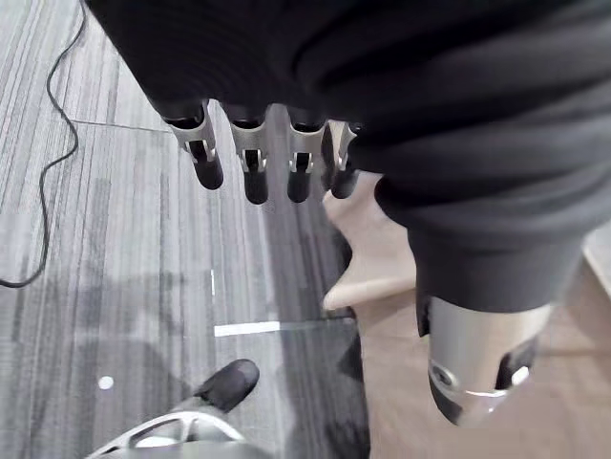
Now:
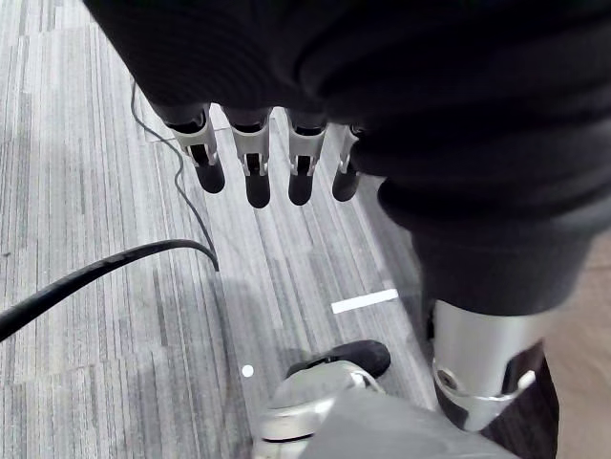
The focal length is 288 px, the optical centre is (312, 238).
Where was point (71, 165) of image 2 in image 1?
out of view
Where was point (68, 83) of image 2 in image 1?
out of view
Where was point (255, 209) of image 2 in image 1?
[162, 217]
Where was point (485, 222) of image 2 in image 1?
on the gripper
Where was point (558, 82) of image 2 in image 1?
on the gripper
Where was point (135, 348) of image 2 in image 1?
out of view
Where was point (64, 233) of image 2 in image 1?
out of view
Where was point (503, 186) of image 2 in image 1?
on the gripper
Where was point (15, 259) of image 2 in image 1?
out of view
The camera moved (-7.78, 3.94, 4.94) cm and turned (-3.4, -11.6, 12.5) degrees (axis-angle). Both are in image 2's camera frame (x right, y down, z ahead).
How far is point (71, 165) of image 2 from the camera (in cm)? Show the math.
In image 1: out of view, so can't triangulate
Estimated depth ~ 70.3 cm
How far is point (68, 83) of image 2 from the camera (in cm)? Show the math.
In image 1: out of view, so can't triangulate
Estimated depth ~ 79.8 cm
